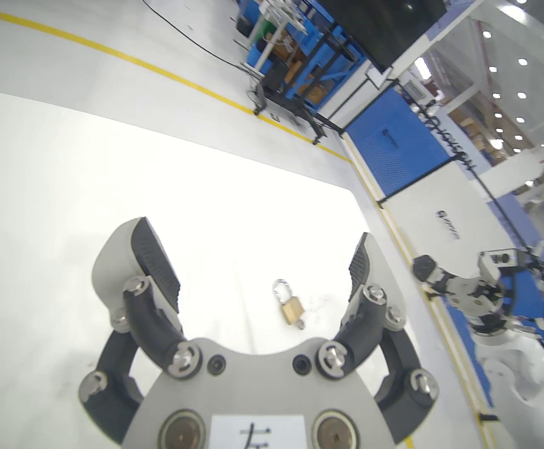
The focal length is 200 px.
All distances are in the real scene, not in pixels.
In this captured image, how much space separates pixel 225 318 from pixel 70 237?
0.720ft

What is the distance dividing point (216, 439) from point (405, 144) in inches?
143.97

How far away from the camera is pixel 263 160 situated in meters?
1.848

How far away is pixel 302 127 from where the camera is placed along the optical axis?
9.083 ft

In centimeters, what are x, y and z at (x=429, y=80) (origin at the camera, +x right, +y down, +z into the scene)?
(342.3, -298.9, 390.3)

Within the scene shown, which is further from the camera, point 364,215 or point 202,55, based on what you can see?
point 364,215

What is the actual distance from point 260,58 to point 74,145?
3.135 meters

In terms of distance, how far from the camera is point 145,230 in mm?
98

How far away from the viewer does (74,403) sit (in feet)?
0.558

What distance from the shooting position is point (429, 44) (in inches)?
99.55

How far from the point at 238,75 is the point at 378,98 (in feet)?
7.343

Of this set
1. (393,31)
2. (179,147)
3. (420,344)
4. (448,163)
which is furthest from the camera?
(448,163)

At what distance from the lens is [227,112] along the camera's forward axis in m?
1.867

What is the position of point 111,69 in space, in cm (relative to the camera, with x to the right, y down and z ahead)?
(-103.4, -105.1, 128.4)

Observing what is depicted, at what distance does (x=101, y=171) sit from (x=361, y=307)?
35.1cm

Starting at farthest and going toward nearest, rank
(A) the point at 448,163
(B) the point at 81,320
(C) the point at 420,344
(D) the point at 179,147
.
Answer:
(A) the point at 448,163
(C) the point at 420,344
(D) the point at 179,147
(B) the point at 81,320

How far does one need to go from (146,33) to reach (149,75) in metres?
0.663

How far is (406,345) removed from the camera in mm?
75

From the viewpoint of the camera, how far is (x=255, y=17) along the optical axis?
3.280m

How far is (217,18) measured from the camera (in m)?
2.978

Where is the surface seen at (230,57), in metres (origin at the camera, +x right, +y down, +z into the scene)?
(-0.428, -2.154, 2.528)

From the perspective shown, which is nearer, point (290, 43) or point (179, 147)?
point (179, 147)

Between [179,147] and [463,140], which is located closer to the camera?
[179,147]
